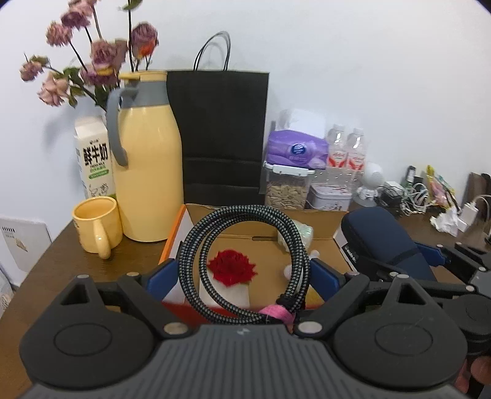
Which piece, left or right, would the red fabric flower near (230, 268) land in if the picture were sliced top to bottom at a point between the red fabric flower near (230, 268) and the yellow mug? Right
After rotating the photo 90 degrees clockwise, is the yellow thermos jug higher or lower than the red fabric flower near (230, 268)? Higher
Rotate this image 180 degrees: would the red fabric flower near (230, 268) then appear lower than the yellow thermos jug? No
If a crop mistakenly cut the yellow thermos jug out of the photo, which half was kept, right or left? Right
